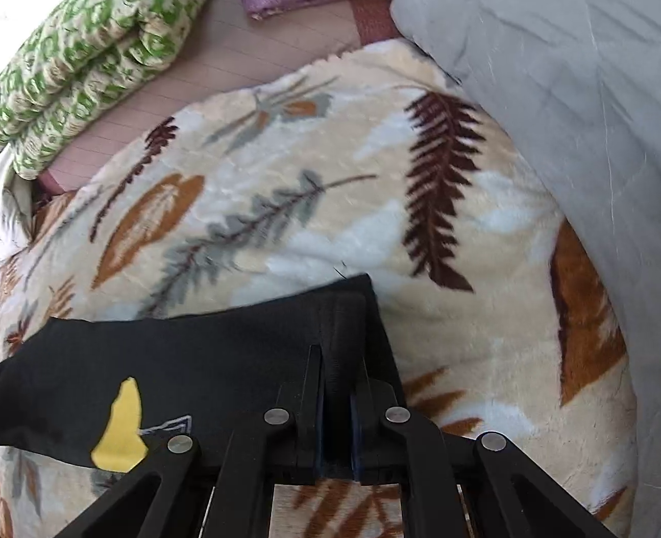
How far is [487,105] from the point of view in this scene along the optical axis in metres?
0.206

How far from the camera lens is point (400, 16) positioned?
0.283 meters

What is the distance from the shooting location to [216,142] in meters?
0.331

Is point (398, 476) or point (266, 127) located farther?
point (266, 127)

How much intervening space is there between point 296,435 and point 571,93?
18.9cm

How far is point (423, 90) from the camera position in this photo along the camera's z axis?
0.259 meters

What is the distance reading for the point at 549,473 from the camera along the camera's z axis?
97 millimetres

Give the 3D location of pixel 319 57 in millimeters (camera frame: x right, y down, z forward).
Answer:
(-16, -300, 374)

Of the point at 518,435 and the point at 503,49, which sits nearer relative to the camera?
the point at 518,435

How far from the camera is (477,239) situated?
0.576ft

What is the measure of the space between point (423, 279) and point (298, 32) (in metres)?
0.385

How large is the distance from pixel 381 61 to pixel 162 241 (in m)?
0.325

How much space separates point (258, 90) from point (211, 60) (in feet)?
0.300

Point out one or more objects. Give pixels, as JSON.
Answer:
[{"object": "grey quilt", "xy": [604, 100]}]

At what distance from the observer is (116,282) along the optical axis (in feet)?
0.845

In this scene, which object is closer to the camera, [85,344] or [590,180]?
[590,180]

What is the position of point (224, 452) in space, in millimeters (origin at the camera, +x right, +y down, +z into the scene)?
(-26, 45, 65)

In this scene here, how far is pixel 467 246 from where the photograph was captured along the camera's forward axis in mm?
175
